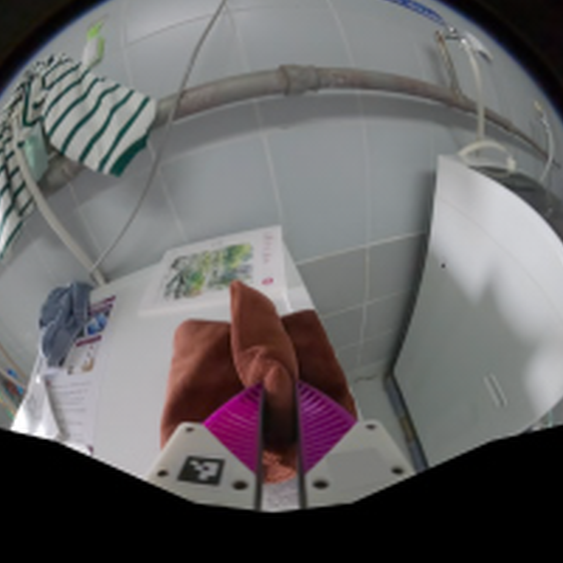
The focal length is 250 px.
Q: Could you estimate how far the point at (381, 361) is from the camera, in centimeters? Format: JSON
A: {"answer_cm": 97}
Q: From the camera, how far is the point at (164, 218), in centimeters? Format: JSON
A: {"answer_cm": 43}
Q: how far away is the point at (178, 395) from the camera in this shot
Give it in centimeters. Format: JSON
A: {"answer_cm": 18}
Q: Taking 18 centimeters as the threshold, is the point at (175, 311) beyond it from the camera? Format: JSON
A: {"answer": true}
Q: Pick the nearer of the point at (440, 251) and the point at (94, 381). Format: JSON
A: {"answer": "point at (94, 381)"}
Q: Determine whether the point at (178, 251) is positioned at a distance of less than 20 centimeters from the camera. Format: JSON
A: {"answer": false}
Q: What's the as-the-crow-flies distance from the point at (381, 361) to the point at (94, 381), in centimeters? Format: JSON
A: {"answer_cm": 103}
